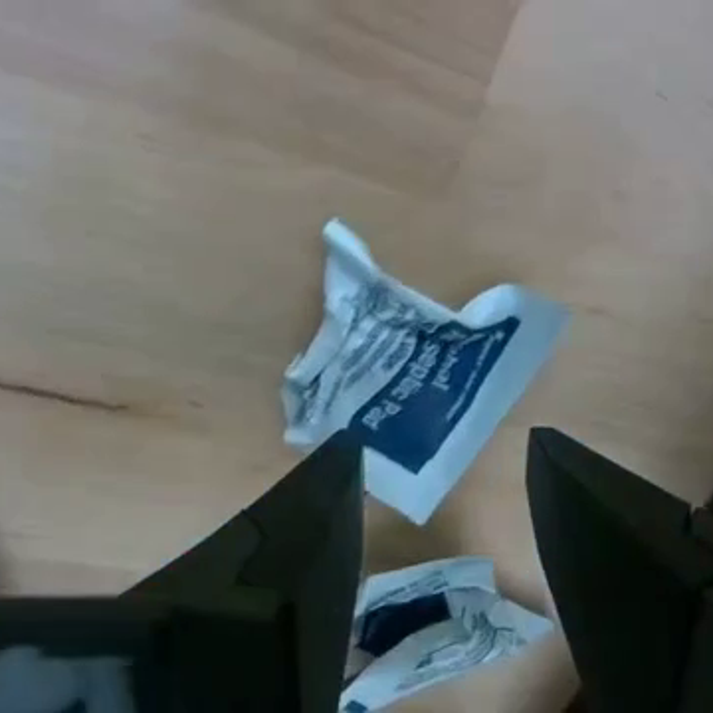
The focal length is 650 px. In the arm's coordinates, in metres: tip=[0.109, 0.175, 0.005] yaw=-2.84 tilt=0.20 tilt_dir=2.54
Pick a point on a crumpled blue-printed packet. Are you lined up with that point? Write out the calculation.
Crumpled blue-printed packet: pixel (412, 387)
Going straight down, the gripper lands at: (449, 419)
Gap right in the picture ≈ -0.007 m
Gap up in the picture ≈ 0.007 m
Picture right, in the arm's axes = (cos(yaw), sin(yaw)) = (cos(-2.84), sin(-2.84)) = (-0.955, -0.297)
Picture up, in the arm's axes = (-sin(yaw), cos(yaw)) = (0.297, -0.955)
Move = gap right · picture right + gap up · picture up = -0.007 · (-0.955, -0.297) + 0.007 · (0.297, -0.955) = (0.009, -0.005) m
Target = tip + move = (0.109, 0.175) + (0.009, -0.005) = (0.118, 0.170) m
Distance to move = √(0.009² + (-0.005)²) = 0.010 m
Lined up (within 0.02 m)? 0.010 < 0.02, so yes
